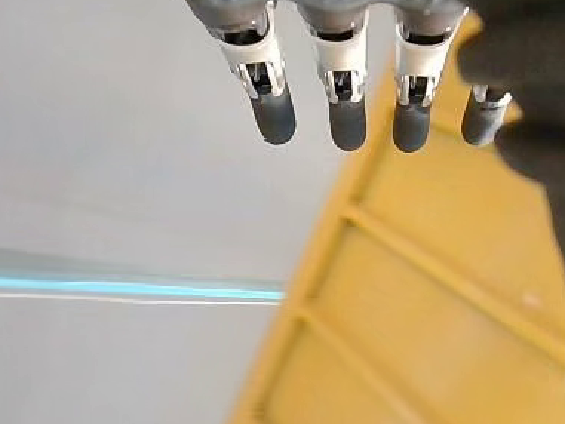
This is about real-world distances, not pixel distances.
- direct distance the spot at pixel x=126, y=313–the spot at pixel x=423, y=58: 818mm
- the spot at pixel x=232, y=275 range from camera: 930mm
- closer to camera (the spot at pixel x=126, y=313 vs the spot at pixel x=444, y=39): the spot at pixel x=444, y=39
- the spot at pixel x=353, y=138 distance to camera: 192mm
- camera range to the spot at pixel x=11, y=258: 723mm
